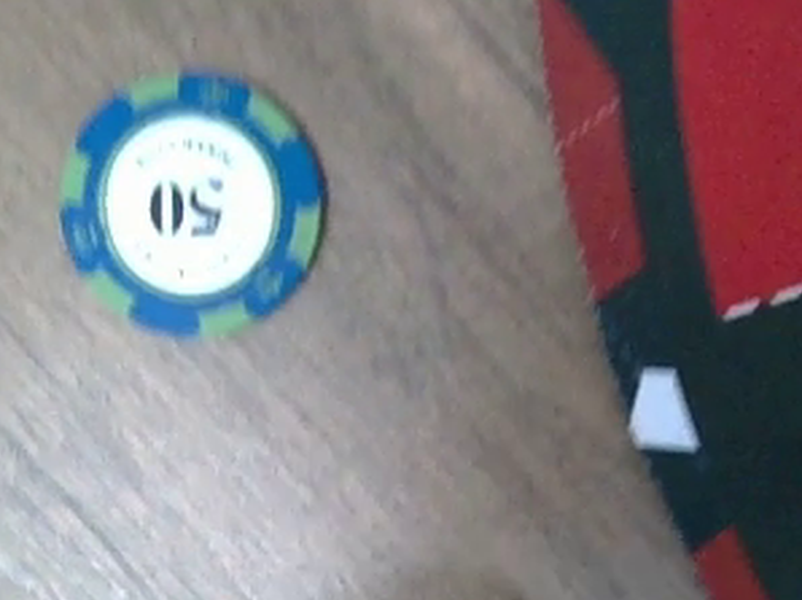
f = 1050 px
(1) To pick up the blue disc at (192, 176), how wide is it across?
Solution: That'd be about 40 mm.
